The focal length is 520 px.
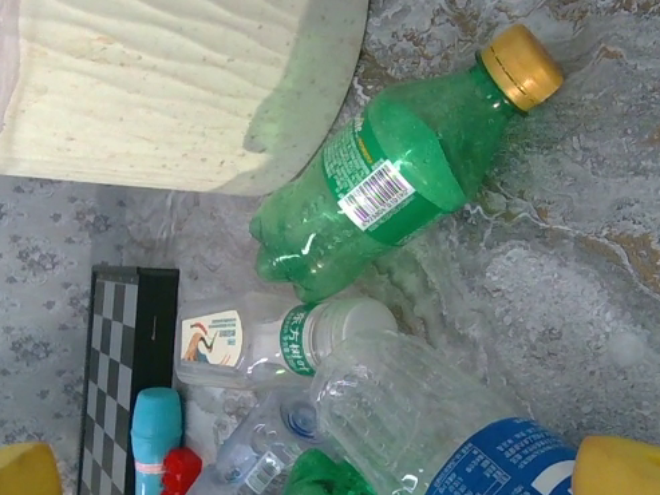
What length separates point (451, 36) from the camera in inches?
10.32

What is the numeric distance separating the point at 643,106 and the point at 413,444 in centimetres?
14.4

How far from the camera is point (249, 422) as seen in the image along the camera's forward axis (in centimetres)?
28.6

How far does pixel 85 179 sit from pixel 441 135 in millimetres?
220

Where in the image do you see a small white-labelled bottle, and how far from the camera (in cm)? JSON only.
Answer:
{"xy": [245, 340], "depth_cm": 28.3}

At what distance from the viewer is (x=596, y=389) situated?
19.0 cm

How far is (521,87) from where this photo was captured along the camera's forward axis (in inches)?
7.71

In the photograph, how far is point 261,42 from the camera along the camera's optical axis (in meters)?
0.277

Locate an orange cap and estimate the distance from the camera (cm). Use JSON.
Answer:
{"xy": [522, 68], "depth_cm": 19.3}

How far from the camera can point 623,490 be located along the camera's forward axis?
0.080 m

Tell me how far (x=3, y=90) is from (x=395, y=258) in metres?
0.198

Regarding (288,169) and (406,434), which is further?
(288,169)

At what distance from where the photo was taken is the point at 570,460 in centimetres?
15.9

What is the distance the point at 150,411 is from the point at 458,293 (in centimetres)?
32.7

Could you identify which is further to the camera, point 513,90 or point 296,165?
point 296,165

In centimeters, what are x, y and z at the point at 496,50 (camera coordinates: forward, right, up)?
(19.9, 6.2, 7.4)

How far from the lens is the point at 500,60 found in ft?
0.646

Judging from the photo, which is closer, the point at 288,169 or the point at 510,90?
the point at 510,90

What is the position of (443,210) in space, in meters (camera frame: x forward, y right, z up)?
(0.222, 0.048, 0.015)
